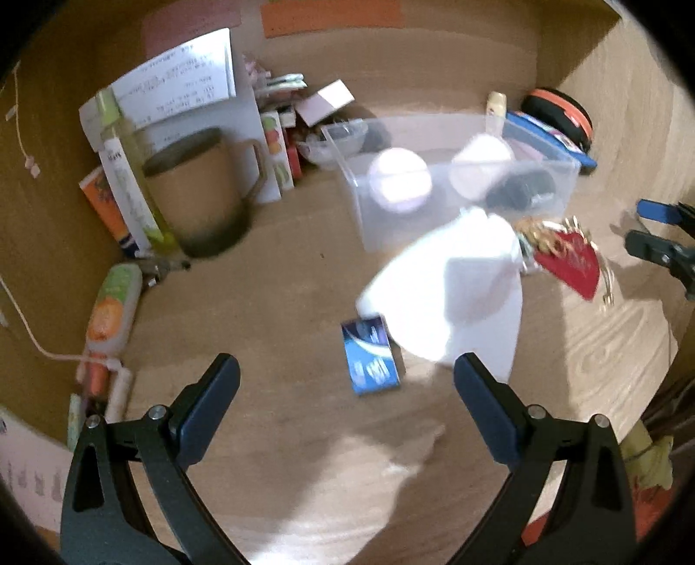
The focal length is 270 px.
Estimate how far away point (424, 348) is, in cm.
15.8
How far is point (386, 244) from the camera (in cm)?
22.7
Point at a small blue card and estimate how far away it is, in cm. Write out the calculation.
Position in the image: (368, 350)
Edges: (347, 360), (390, 349)
Apparent size = √((390 - 347)² + (360 - 349)²) = 44 px
Real size ≈ 2.7 cm
Depth = focal length × real size / apparent size = 270 × 2.7 / 44 = 16.6 cm
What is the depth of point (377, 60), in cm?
30.2
